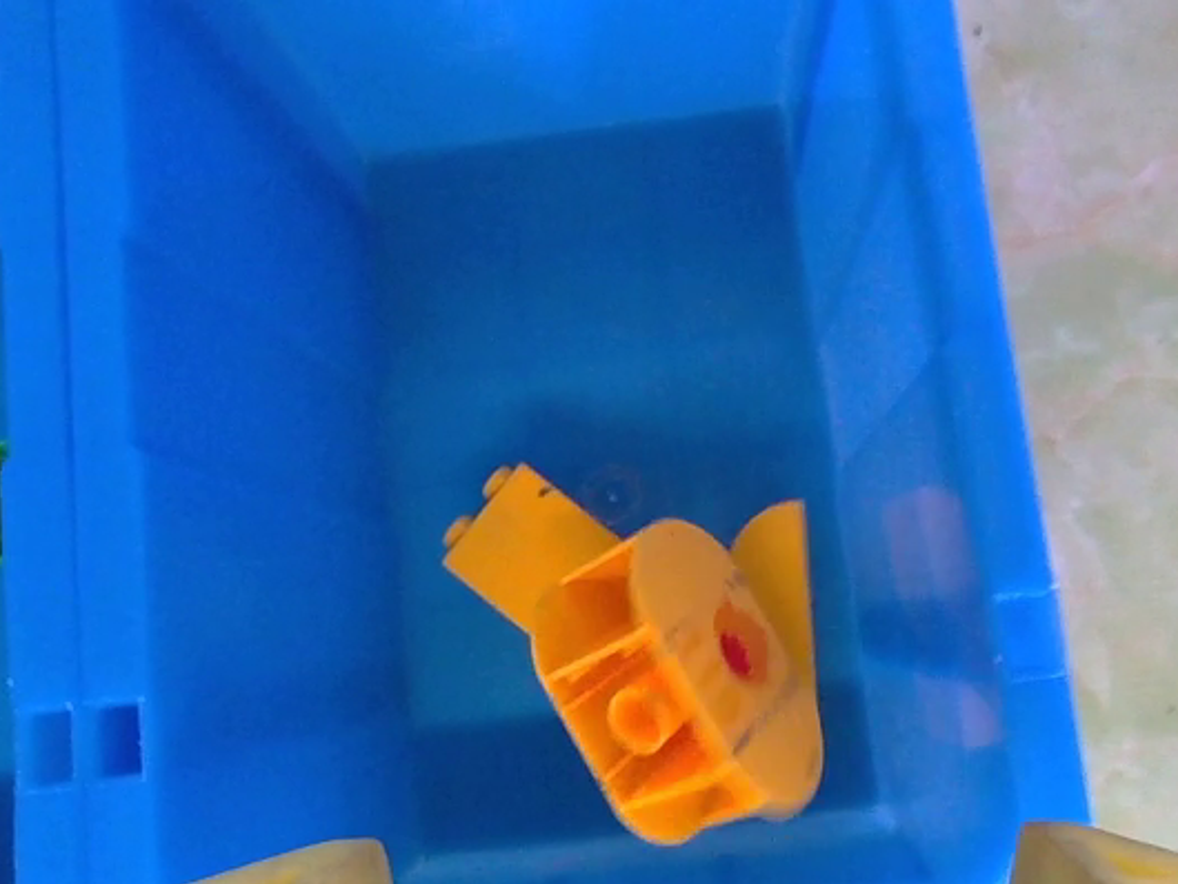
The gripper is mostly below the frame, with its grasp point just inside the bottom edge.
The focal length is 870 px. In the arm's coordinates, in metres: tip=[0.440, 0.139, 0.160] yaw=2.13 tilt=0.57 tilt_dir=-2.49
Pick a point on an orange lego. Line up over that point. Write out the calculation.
Orange lego: at (674, 665)
Spot straight below the gripper: (721, 772)
Error right in the image ≈ -0.009 m
Error up in the image ≈ 0.022 m
Image right, in the arm's axes = (cos(yaw), sin(yaw)) = (cos(2.13), sin(2.13)) = (-0.531, 0.848)
Image up, in the arm's axes = (-sin(yaw), cos(yaw)) = (-0.848, -0.531)
Move = error right × image right + error up × image up = -0.009 × (-0.531, 0.848) + 0.022 × (-0.848, -0.531) = (-0.014, -0.019) m
Target = tip + move = (0.440, 0.139) + (-0.014, -0.019) = (0.426, 0.120) m
Length of the move = √((-0.014)² + (-0.019)²) = 0.024 m
Lined up before the move (within 0.02 m)? 0.024 ≥ 0.02, so no
